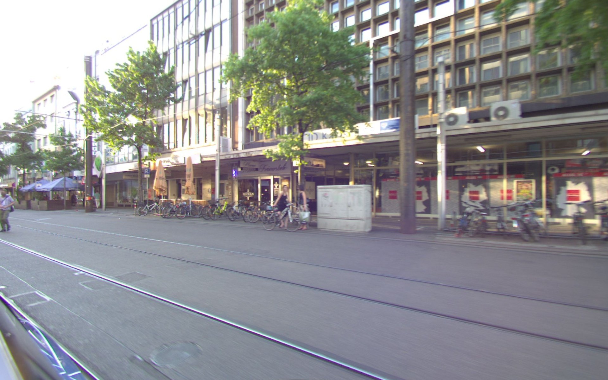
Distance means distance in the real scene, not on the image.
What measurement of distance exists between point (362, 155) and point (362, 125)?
2516mm

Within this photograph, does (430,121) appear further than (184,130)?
No

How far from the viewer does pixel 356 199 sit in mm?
11081

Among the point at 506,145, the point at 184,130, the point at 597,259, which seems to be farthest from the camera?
the point at 184,130

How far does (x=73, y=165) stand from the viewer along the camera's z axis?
103ft

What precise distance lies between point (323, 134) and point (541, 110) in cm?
881

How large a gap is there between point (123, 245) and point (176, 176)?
17.8 meters

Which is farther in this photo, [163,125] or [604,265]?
[163,125]

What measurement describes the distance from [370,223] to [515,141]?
7116mm

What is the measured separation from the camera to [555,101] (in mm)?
11300

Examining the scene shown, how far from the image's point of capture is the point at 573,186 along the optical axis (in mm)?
11732

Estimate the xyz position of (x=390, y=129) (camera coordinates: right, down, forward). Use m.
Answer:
(3.97, -2.52, 13.79)

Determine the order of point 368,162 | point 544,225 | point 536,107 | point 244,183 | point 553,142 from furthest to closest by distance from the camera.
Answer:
point 244,183 → point 368,162 → point 553,142 → point 536,107 → point 544,225

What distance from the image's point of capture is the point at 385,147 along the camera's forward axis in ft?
47.9

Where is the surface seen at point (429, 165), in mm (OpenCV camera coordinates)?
(5944, -1052, 14422)

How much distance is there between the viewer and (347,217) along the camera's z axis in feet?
37.0

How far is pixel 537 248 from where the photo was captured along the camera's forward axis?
7729 millimetres

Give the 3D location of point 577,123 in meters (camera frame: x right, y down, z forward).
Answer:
(9.00, -2.04, 10.23)

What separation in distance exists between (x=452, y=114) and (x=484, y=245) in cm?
647

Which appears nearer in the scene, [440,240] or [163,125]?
[440,240]

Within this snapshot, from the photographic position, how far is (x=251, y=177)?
21.2m

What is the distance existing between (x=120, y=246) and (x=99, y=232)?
510 centimetres

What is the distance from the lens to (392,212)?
15.7 meters
